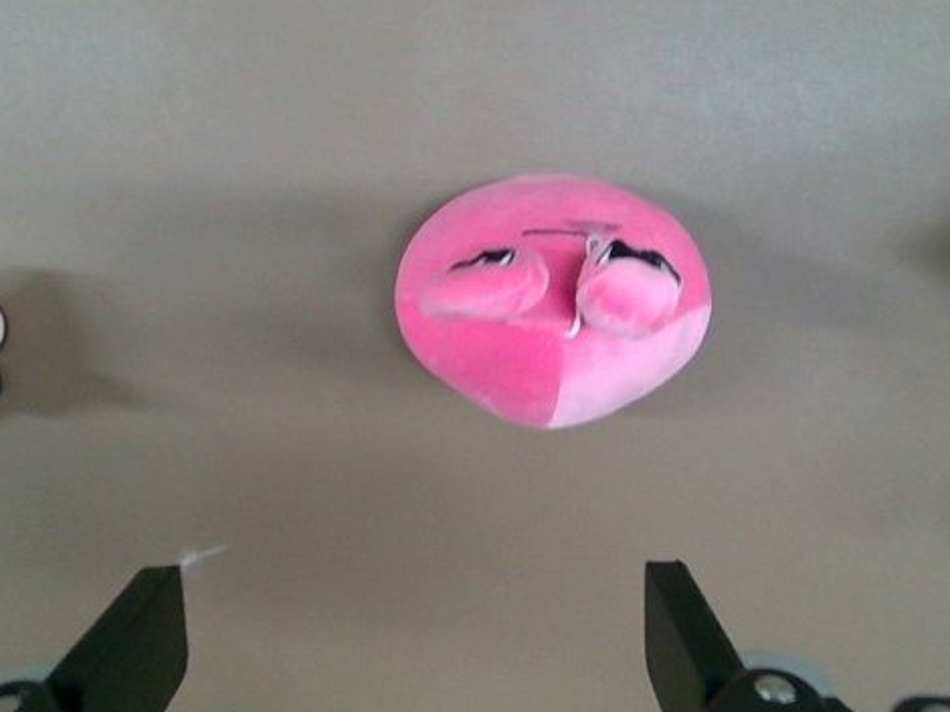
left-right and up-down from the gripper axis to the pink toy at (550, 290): 54 millimeters right / 34 millimeters up.
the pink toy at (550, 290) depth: 392 millimeters.
